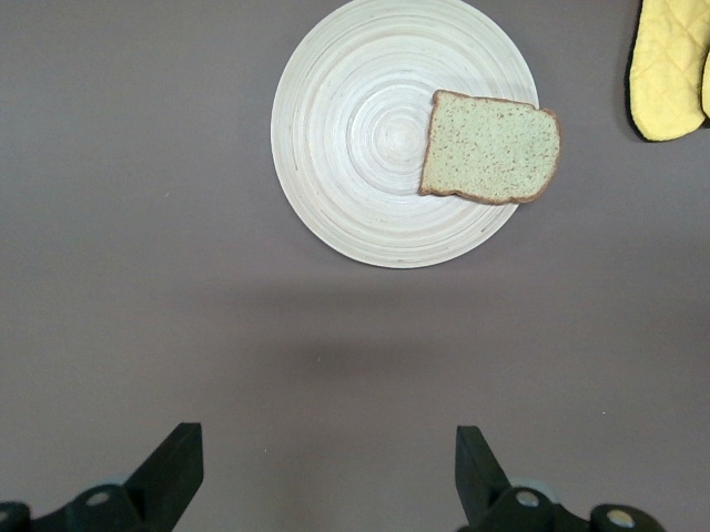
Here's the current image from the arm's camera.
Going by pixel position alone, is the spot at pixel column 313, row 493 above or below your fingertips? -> Below.
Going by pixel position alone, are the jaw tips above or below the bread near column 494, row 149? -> Below.
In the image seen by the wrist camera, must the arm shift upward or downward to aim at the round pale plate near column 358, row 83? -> Up.
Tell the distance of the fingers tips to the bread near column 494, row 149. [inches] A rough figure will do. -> 16 inches.
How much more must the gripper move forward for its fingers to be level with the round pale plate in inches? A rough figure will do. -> 14 inches.
